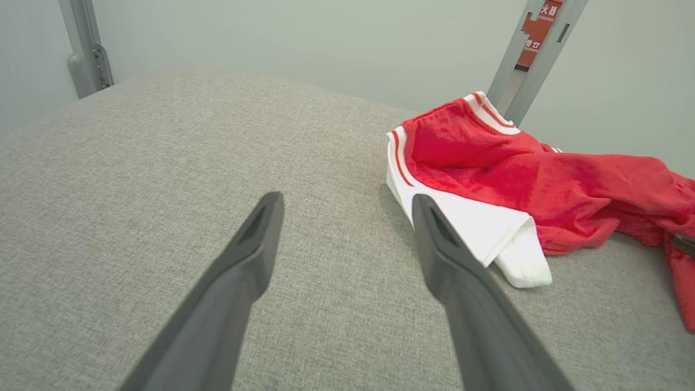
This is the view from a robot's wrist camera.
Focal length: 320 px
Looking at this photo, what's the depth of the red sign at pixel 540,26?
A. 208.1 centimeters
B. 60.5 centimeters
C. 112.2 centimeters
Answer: B
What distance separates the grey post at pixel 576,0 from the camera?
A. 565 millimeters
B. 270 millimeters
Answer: A
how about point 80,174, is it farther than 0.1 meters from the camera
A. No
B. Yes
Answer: B
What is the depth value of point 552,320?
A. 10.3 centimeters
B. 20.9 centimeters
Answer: B
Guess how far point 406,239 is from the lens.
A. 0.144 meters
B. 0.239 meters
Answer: B
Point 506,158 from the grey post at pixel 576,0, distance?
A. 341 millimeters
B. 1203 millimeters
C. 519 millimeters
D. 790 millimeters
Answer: C
